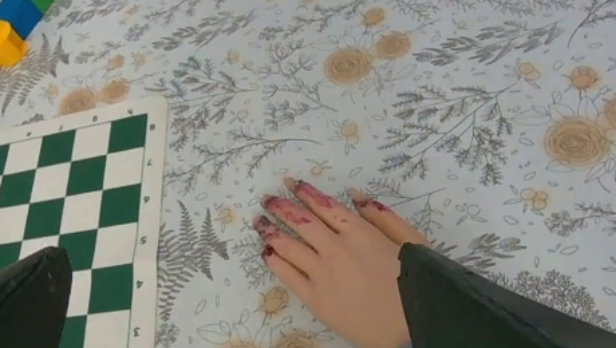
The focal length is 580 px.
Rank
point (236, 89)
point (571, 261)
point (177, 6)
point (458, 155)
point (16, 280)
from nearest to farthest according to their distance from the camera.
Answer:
1. point (16, 280)
2. point (571, 261)
3. point (458, 155)
4. point (236, 89)
5. point (177, 6)

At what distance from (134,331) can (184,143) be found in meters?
0.164

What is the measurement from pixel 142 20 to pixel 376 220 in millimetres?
345

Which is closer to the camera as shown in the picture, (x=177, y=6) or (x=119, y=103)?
(x=119, y=103)

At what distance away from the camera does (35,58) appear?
1.948 ft

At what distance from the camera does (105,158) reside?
500 millimetres

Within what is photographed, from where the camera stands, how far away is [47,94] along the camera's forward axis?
56.2 cm

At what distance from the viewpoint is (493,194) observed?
41.3cm

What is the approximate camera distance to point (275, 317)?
39.7 cm

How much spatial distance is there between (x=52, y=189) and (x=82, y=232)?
0.198 feet

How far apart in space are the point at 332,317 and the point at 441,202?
0.119 metres

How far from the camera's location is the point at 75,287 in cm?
43.9

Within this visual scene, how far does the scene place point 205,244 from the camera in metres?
0.437

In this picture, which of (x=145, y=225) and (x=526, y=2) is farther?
(x=526, y=2)

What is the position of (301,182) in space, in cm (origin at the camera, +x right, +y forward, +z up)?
(-0.6, 43.6, -0.7)

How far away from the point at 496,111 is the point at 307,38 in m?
0.176

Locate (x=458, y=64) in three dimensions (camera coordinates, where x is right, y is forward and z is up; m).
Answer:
(0.116, 0.473, 0.085)

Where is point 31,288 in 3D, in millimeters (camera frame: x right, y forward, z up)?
(-59, 116, -24)

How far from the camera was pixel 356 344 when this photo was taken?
1.148 ft

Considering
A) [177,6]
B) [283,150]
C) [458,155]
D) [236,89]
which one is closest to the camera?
[458,155]

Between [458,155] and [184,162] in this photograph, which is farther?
[184,162]

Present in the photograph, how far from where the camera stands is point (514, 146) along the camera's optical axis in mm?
428

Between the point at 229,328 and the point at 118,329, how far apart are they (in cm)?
8.7
